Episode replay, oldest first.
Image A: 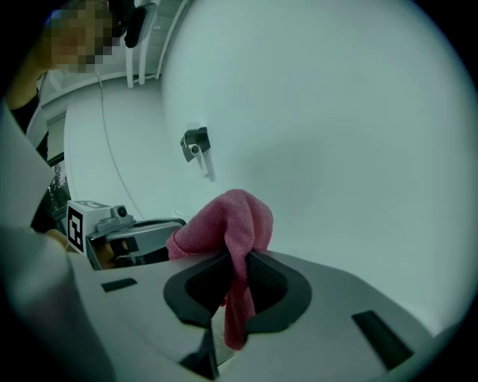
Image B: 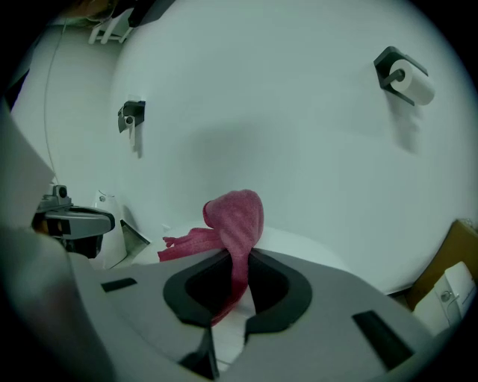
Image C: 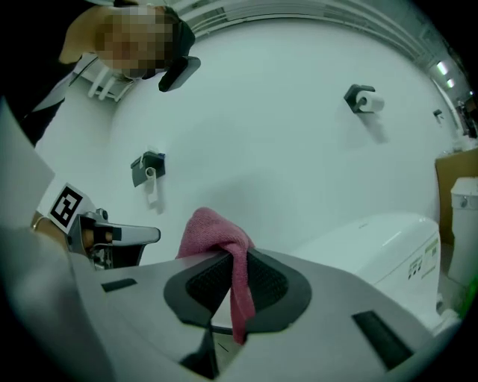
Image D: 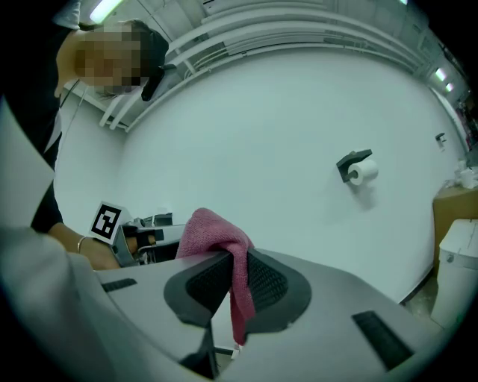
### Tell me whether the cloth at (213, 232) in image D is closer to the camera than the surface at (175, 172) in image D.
yes

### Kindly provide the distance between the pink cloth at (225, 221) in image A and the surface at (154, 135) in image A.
182.5 centimeters

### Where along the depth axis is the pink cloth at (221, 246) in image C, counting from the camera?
9.7 centimeters

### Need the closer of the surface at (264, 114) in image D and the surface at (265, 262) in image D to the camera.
the surface at (265, 262) in image D

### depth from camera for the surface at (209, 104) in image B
30.2 centimeters

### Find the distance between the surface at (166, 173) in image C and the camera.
51.6 centimeters

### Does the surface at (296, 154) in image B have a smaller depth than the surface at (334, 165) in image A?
no

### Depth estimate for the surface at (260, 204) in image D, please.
51.4 centimeters

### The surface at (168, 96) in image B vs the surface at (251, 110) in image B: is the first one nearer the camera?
no

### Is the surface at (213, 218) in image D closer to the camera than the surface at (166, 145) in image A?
yes

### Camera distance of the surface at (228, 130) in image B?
30.9 centimeters

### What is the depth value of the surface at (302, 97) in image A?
19.3 centimeters

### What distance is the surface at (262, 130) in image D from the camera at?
58.2 centimeters

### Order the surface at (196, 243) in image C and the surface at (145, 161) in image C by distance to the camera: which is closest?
the surface at (196, 243) in image C

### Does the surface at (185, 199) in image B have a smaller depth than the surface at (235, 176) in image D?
yes

